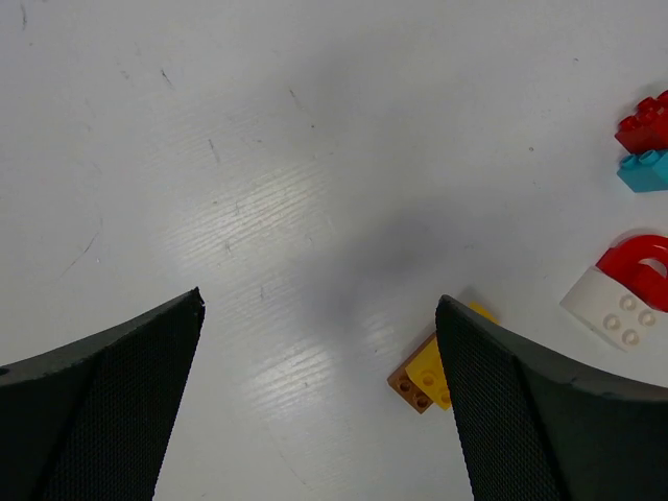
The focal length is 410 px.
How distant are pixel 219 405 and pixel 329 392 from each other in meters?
0.079

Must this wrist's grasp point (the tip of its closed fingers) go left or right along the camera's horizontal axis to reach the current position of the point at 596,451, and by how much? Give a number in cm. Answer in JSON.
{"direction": "right", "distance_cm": 4.5}

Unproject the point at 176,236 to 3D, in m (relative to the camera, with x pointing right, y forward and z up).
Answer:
(-0.107, 0.280, 0.011)

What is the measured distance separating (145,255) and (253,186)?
8.9cm

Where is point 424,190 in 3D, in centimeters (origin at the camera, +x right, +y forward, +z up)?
(6.2, 27.4, 4.2)

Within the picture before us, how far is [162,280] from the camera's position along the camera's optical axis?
0.283 metres

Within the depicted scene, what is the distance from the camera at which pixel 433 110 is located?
0.270 meters

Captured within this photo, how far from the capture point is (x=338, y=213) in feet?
0.908

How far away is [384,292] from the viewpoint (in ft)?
0.920

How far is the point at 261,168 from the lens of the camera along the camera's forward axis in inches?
10.84

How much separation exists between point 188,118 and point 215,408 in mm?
203

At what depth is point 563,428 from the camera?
2.62 inches

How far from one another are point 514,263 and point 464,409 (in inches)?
7.36

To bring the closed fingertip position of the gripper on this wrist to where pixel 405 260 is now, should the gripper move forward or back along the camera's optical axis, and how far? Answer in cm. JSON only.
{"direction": "forward", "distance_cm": 12.9}

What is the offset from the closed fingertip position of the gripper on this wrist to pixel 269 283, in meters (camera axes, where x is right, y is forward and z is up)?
(-0.037, 0.132, -0.003)

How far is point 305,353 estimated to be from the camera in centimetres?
28.5

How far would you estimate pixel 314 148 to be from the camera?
273 mm

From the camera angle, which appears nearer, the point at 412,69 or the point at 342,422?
the point at 412,69

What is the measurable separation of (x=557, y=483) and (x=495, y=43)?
0.895 ft

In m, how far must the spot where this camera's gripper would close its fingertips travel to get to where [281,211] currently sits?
0.139

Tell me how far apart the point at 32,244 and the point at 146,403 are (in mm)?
242

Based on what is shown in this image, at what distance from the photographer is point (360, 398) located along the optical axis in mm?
287

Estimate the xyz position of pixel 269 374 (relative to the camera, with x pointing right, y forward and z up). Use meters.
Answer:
(-0.044, 0.287, -0.085)

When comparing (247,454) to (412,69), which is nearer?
(412,69)
